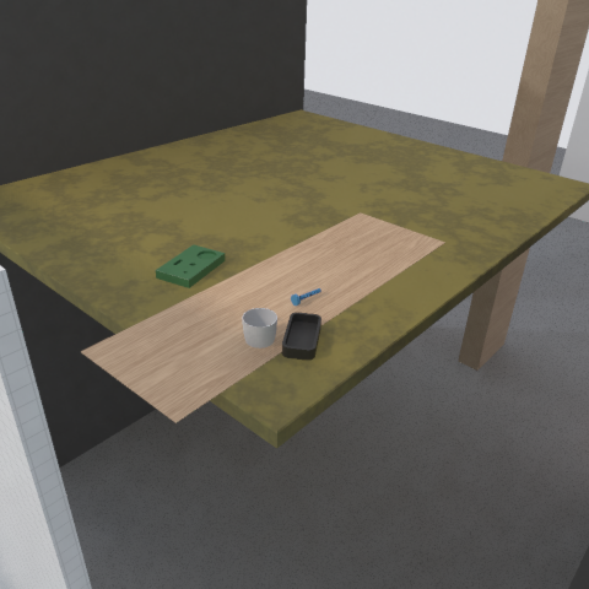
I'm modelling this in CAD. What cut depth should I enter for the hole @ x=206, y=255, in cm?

0.5

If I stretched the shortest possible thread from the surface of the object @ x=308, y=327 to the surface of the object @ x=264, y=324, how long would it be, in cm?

1.3

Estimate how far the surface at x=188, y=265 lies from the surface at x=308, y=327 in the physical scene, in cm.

26.6

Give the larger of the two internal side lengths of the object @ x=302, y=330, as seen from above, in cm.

8.5

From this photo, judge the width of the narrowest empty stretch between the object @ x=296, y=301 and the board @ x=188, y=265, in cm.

17.2

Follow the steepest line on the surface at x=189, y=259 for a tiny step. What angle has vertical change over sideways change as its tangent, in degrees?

1

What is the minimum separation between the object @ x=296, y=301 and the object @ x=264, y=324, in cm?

8.1

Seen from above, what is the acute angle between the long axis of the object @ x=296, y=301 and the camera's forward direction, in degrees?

51

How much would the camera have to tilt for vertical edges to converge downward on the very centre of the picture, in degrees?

58

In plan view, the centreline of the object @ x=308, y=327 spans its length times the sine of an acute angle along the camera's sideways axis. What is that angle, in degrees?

8

